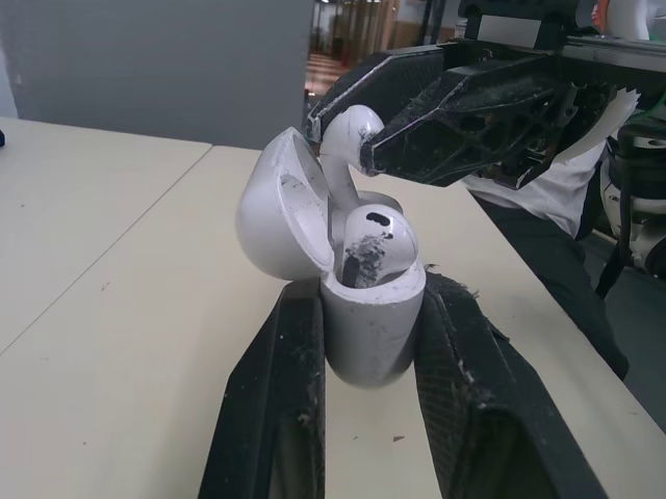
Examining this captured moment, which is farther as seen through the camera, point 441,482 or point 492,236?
point 492,236

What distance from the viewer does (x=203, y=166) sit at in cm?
55.4

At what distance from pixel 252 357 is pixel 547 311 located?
330mm

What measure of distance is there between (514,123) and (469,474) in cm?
8.2

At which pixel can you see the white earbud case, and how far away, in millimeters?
(370, 322), 73 millimeters

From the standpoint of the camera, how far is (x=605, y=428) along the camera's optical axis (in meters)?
0.23

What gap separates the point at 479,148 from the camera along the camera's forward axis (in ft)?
0.33

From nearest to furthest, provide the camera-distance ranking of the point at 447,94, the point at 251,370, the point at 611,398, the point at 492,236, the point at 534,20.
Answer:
the point at 251,370
the point at 447,94
the point at 534,20
the point at 611,398
the point at 492,236

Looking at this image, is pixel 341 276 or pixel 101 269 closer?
pixel 341 276

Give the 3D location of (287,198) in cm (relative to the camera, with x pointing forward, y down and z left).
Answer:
(7.8, -1.0, 0.8)

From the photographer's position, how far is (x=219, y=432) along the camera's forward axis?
57 millimetres

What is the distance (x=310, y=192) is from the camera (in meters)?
0.09

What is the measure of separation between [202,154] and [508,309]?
18.86 inches

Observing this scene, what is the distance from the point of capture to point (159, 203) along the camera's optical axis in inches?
16.98

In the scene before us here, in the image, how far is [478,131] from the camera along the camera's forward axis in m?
0.10

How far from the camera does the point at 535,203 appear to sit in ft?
3.44

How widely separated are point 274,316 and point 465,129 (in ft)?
0.20

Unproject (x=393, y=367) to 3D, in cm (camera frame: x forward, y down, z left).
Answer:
(8.1, 2.3, -1.2)
